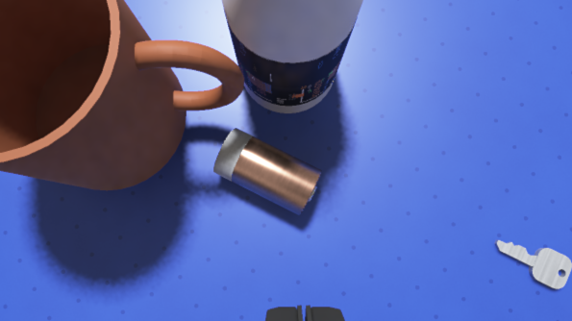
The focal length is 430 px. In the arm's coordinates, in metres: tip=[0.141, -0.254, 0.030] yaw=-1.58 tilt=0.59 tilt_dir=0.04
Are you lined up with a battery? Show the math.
Battery: at (266, 171)
Going straight down, the gripper lands at: (291, 270)
Offset right in the image ≈ -0.012 m
Offset up in the image ≈ 0.050 m
Image right, in the arm's axes = (cos(yaw), sin(yaw)) = (cos(-1.58), sin(-1.58)) = (-0.009, -1.000)
Image up, in the arm's axes = (-sin(yaw), cos(yaw)) = (1.000, -0.009)
Move = offset right * image right + offset up * image up = -0.012 * (-0.009, -1.000) + 0.050 * (1.000, -0.009) = (0.050, 0.012) m
New position = tip + move = (0.141, -0.254) + (0.050, 0.012) = (0.191, -0.242) m
Distance to move = sqrt(0.050^2 + 0.012^2) = 0.051 m
Lined up (within 0.02 m)? 0.051 >= 0.02, so no
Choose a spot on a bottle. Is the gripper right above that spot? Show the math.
Bottle: at (290, 13)
Going straight down, the gripper lands at: (291, 270)
Offset right in the image ≈ -0.003 m
Offset up in the image ≈ 0.093 m
Image right, in the arm's axes = (cos(yaw), sin(yaw)) = (cos(-1.58), sin(-1.58)) = (-0.009, -1.000)
Image up, in the arm's axes = (-sin(yaw), cos(yaw)) = (1.000, -0.009)
Move = offset right * image right + offset up * image up = -0.003 * (-0.009, -1.000) + 0.093 * (1.000, -0.009) = (0.093, 0.002) m
New position = tip + move = (0.141, -0.254) + (0.093, 0.002) = (0.234, -0.252) m
Distance to move = sqrt(0.093^2 + 0.002^2) = 0.093 m
Lined up (within 0.02 m)? 0.093 >= 0.02, so no
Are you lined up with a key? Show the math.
Key: at (540, 263)
Going straight down, the gripper lands at: (291, 270)
Offset right in the image ≈ 0.129 m
Offset up in the image ≈ 0.004 m
Image right, in the arm's axes = (cos(yaw), sin(yaw)) = (cos(-1.58), sin(-1.58)) = (-0.009, -1.000)
Image up, in the arm's axes = (-sin(yaw), cos(yaw)) = (1.000, -0.009)
Move = offset right * image right + offset up * image up = 0.129 * (-0.009, -1.000) + 0.004 * (1.000, -0.009) = (0.003, -0.129) m
New position = tip + move = (0.141, -0.254) + (0.003, -0.129) = (0.144, -0.383) m
Distance to move = sqrt(0.003^2 + (-0.129)^2) = 0.129 m
Lined up (within 0.02 m)? 0.129 >= 0.02, so no
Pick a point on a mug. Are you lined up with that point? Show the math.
Mug: at (60, 62)
Going straight down, the gripper lands at: (291, 270)
Offset right in the image ≈ -0.129 m
Offset up in the image ≈ 0.114 m
Image right, in the arm's axes = (cos(yaw), sin(yaw)) = (cos(-1.58), sin(-1.58)) = (-0.009, -1.000)
Image up, in the arm's axes = (-sin(yaw), cos(yaw)) = (1.000, -0.009)
Move = offset right * image right + offset up * image up = -0.129 * (-0.009, -1.000) + 0.114 * (1.000, -0.009) = (0.115, 0.128) m
New position = tip + move = (0.141, -0.254) + (0.115, 0.128) = (0.256, -0.126) m
Distance to move = sqrt(0.115^2 + 0.128^2) = 0.172 m
Lined up (within 0.02 m)? 0.172 >= 0.02, so no
